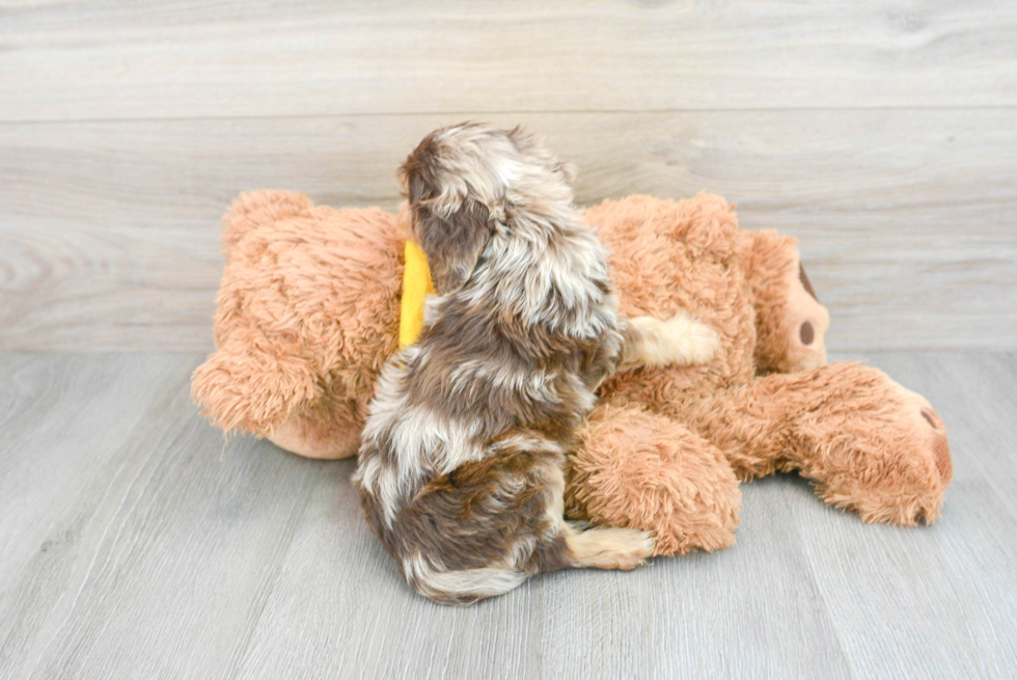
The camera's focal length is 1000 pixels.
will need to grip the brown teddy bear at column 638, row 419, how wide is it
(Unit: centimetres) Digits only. 20.7
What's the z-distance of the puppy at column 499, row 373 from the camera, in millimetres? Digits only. 571
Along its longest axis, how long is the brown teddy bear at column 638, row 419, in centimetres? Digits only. 48.4
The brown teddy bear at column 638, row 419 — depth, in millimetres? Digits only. 646
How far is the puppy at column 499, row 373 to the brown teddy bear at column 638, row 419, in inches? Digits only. 4.8
